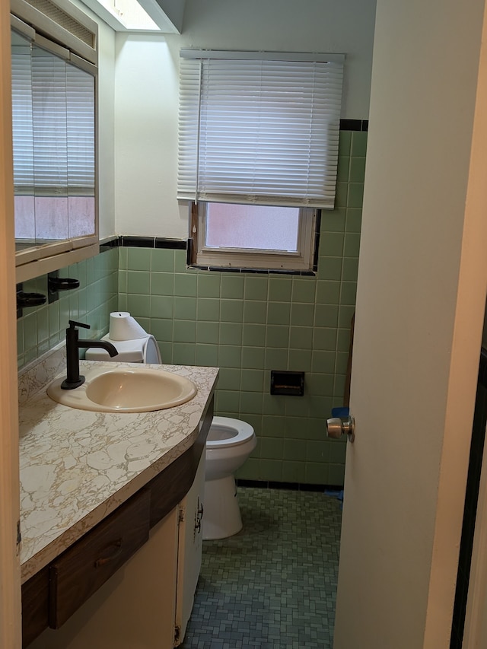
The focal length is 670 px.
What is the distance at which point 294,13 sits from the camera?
318cm

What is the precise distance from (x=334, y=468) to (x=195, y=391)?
157 centimetres

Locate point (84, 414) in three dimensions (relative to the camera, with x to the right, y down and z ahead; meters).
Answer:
(-0.49, 0.27, 2.04)

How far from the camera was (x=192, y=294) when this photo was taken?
3.46 metres

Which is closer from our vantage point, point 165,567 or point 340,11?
point 165,567

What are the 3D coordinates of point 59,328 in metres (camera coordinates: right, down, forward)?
(-0.68, 0.01, 2.46)

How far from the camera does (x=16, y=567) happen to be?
0.90 m

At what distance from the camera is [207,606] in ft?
8.45

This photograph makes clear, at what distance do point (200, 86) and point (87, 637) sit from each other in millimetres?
2447

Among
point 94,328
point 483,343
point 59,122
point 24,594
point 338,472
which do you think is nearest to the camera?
point 483,343

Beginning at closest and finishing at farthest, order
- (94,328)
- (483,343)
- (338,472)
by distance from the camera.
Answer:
(483,343) < (94,328) < (338,472)

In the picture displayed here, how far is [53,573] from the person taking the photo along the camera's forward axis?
134 cm

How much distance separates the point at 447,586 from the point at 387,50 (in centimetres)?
98

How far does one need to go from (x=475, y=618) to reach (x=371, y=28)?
9.64ft

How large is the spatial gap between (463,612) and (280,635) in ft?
5.22

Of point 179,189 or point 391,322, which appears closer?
point 391,322

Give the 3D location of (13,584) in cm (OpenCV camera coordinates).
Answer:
(-31, 35, 90)

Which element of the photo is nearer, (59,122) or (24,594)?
(24,594)

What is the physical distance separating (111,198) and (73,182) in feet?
4.04

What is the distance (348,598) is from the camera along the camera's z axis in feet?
5.09

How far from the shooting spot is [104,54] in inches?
119

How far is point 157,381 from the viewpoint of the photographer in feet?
7.81

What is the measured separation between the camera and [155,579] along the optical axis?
2.03 meters
